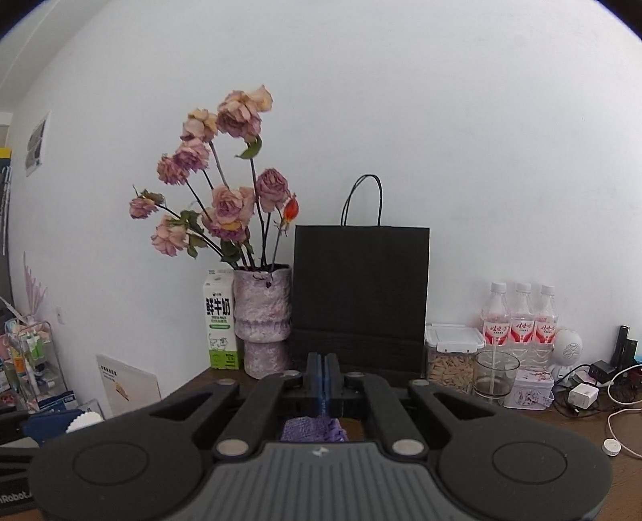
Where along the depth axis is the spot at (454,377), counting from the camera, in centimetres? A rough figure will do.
51 cm
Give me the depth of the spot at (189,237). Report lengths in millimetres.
548 mm
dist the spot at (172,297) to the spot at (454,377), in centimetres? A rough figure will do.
77 cm
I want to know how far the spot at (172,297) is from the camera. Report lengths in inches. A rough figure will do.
32 in
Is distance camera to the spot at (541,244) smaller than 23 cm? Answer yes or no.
no
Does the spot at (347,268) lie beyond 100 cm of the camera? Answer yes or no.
no
